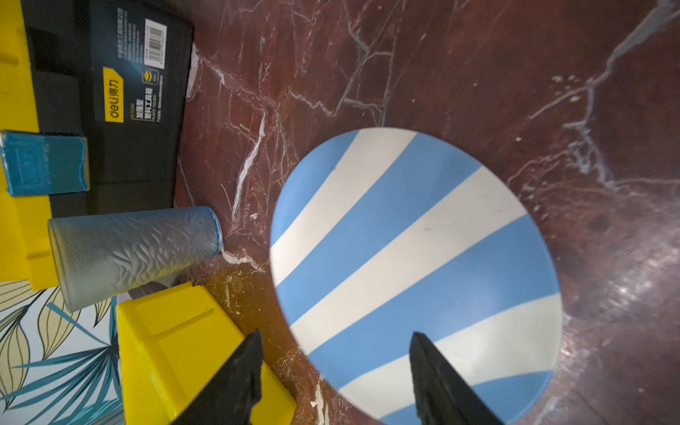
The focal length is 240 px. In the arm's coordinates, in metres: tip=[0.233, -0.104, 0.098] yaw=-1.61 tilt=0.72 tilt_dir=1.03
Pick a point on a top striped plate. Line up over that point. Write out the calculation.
Top striped plate: pixel (409, 245)
Going straight down, the gripper lands at: (407, 272)
Gap right in the picture ~ 0.000 m
Gap up in the picture ~ 0.019 m
Picture right, in the arm's axes = (cos(yaw), sin(yaw)) = (cos(-1.61), sin(-1.61)) = (-0.039, -0.999)
Picture up, in the arm's axes = (-sin(yaw), cos(yaw)) = (0.999, -0.039)
Move = gap right * picture right + gap up * picture up = 0.000 * (-0.039, -0.999) + 0.019 * (0.999, -0.039) = (0.019, -0.001) m
Target = tip + move = (0.233, -0.104) + (0.019, -0.001) = (0.252, -0.105) m
Distance to move = sqrt(0.019**2 + (-0.001)**2) = 0.019 m
Lined up already (within 0.02 m)? 0.019 < 0.02, so yes
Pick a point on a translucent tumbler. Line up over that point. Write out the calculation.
Translucent tumbler: pixel (112, 251)
Going straight down, the gripper lands at: (407, 272)
Gap right in the picture ~ -0.240 m
Gap up in the picture ~ -0.004 m
Picture right, in the arm's axes = (cos(yaw), sin(yaw)) = (cos(-1.61), sin(-1.61)) = (-0.039, -0.999)
Picture up, in the arm's axes = (-sin(yaw), cos(yaw)) = (0.999, -0.039)
Move = gap right * picture right + gap up * picture up = -0.240 * (-0.039, -0.999) + (-0.004) * (0.999, -0.039) = (0.005, 0.240) m
Target = tip + move = (0.233, -0.104) + (0.005, 0.240) = (0.238, 0.136) m
Distance to move = sqrt(0.005**2 + 0.240**2) = 0.240 m
Lined up already (within 0.02 m)? 0.240 >= 0.02, so no
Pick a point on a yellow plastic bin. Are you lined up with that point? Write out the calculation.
Yellow plastic bin: pixel (180, 337)
Going straight down, the gripper lands at: (407, 272)
Gap right in the picture ~ -0.243 m
Gap up in the picture ~ -0.115 m
Picture right, in the arm's axes = (cos(yaw), sin(yaw)) = (cos(-1.61), sin(-1.61)) = (-0.039, -0.999)
Picture up, in the arm's axes = (-sin(yaw), cos(yaw)) = (0.999, -0.039)
Move = gap right * picture right + gap up * picture up = -0.243 * (-0.039, -0.999) + (-0.115) * (0.999, -0.039) = (-0.105, 0.247) m
Target = tip + move = (0.233, -0.104) + (-0.105, 0.247) = (0.128, 0.143) m
Distance to move = sqrt((-0.105)**2 + 0.247**2) = 0.268 m
Lined up (within 0.02 m)? 0.268 >= 0.02, so no
